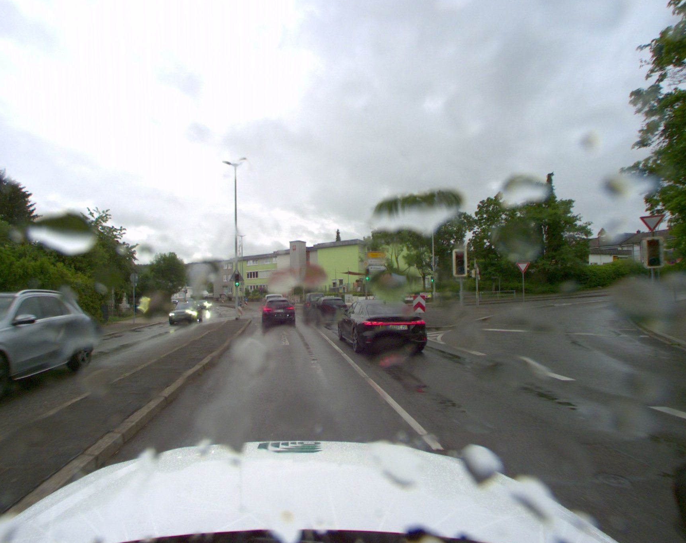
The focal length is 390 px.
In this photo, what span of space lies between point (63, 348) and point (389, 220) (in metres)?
48.2

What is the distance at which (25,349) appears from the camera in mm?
5705

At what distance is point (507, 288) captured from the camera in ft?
183

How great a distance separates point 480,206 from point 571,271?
1589 cm

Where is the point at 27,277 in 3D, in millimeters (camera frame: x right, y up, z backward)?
(-13220, -207, -14287)

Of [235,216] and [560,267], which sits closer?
[235,216]

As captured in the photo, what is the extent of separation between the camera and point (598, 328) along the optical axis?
16279 millimetres

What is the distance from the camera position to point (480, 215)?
55565 mm

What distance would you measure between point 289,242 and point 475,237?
34.8 meters

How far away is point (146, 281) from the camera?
41410mm

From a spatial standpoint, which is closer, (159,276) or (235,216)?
(235,216)

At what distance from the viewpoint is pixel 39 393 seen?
5.34 metres

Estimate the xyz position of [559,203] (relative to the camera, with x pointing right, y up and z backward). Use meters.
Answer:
(26.67, 8.28, -54.37)

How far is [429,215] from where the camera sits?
178ft

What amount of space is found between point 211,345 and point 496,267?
5407 centimetres

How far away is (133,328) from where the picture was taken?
19994 mm

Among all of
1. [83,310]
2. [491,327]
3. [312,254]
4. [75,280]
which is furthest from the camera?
[312,254]

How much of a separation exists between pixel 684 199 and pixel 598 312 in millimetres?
6710

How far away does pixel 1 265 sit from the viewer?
12551 mm

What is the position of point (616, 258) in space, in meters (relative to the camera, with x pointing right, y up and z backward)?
(42.26, 1.71, -68.93)

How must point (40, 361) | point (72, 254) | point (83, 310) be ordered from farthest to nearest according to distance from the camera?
point (72, 254), point (83, 310), point (40, 361)

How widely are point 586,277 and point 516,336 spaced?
49998 mm

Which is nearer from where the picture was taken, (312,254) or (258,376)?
(258,376)
